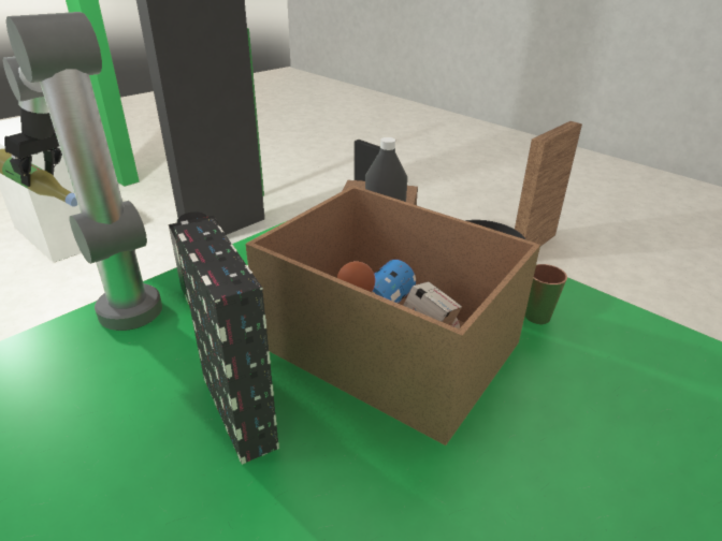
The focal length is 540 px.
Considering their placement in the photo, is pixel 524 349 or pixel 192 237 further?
pixel 524 349

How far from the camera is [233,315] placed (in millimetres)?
657

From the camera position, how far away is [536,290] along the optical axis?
1.035m

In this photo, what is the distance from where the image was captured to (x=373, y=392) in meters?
0.873

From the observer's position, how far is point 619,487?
763mm

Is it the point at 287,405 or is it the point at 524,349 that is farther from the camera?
the point at 524,349

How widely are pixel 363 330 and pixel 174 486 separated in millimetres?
344

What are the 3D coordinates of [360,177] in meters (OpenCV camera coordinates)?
(-0.001, -0.452, 2.614)

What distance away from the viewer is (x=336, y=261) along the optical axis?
3.716 feet

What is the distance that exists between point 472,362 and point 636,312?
53.1 cm

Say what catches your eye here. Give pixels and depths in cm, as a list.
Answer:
- ball (358, 275): 85.0 cm
- cup (545, 293): 102.8 cm
- bottle (37, 177): 134.8 cm
- box (230, 336): 67.0 cm

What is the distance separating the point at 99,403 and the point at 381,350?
475 mm

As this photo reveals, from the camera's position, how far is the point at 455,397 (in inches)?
30.60

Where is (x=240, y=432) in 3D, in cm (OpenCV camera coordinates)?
(-16.9, 22.6, 76.0)

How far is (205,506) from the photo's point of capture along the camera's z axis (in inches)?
29.09

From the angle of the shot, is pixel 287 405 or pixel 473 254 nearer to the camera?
pixel 287 405

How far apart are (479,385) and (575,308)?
14.71 inches

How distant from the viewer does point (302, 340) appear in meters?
0.926
